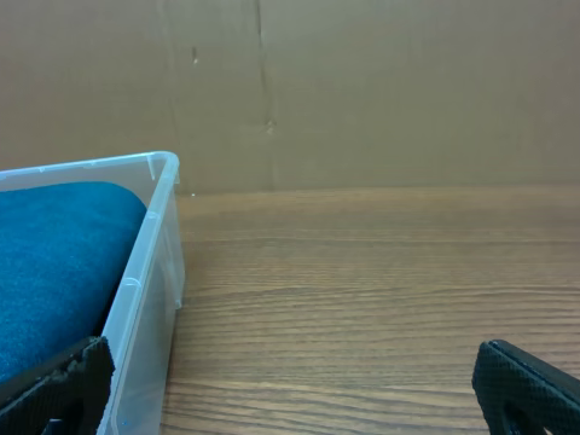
Operator: whether the surface at [423, 266] is farther from the viewer than the surface at [3, 266]
Robot: Yep
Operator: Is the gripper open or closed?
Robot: Open
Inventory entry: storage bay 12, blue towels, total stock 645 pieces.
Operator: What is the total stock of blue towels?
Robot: The total stock of blue towels is 645 pieces.
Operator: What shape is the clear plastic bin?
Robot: Box-shaped with rounded corners
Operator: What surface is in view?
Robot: A wood-grain tabletop
